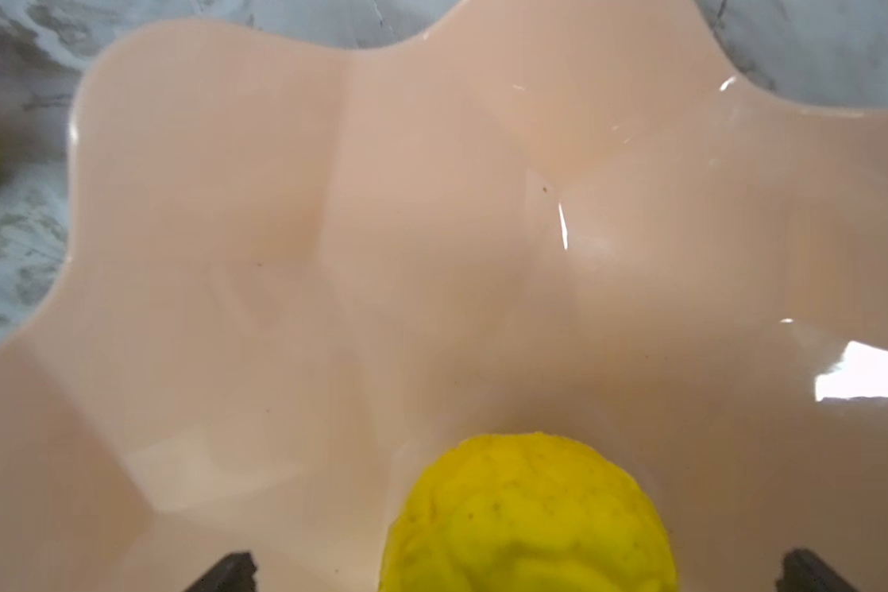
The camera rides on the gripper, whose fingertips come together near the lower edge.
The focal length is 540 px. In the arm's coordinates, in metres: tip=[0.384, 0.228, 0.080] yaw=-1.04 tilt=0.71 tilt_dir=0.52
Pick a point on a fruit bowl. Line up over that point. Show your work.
Fruit bowl: at (428, 175)
Going straight down, the gripper lands at: (513, 578)
Error right in the image: about -0.021 m
Error up in the image: about 0.082 m
Image right, in the arm's axes = (cos(yaw), sin(yaw)) = (cos(-1.04), sin(-1.04)) = (0.506, -0.862)
Image up, in the arm's axes = (-sin(yaw), cos(yaw)) = (0.862, 0.506)
Move = error right * image right + error up * image up = -0.021 * (0.506, -0.862) + 0.082 * (0.862, 0.506) = (0.060, 0.060) m
New position = tip + move = (0.384, 0.228) + (0.060, 0.060) = (0.444, 0.288) m
Length of the move = sqrt(0.060^2 + 0.060^2) = 0.085 m
Lined up before moving (within 0.02 m)? 0.085 >= 0.02, so no
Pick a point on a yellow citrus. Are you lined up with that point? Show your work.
Yellow citrus: at (527, 528)
Going straight down, the gripper lands at: (513, 578)
Error right in the image: about 0.003 m
Error up in the image: about 0.009 m
Image right, in the arm's axes = (cos(yaw), sin(yaw)) = (cos(-1.04), sin(-1.04)) = (0.506, -0.862)
Image up, in the arm's axes = (-sin(yaw), cos(yaw)) = (0.862, 0.506)
Move = error right * image right + error up * image up = 0.003 * (0.506, -0.862) + 0.009 * (0.862, 0.506) = (0.009, 0.002) m
New position = tip + move = (0.384, 0.228) + (0.009, 0.002) = (0.393, 0.230) m
Length of the move = sqrt(0.009^2 + 0.002^2) = 0.009 m
Lined up (within 0.02 m)? 0.009 < 0.02, so yes
